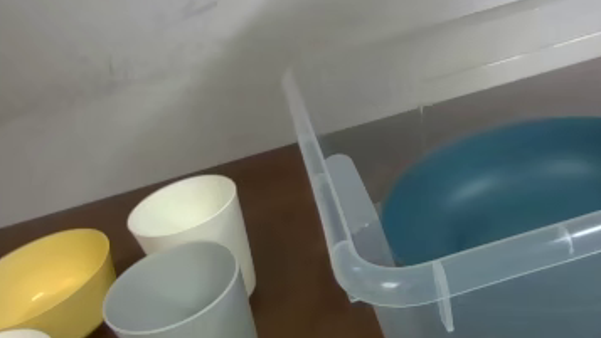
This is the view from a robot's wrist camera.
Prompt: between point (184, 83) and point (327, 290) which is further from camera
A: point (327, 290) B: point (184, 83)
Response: B: point (184, 83)

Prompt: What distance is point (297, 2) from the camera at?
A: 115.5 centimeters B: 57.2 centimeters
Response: B: 57.2 centimeters

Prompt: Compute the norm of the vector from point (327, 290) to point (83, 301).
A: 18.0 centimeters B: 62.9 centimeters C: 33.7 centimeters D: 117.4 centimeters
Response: A: 18.0 centimeters

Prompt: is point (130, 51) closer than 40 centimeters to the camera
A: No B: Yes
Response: A: No

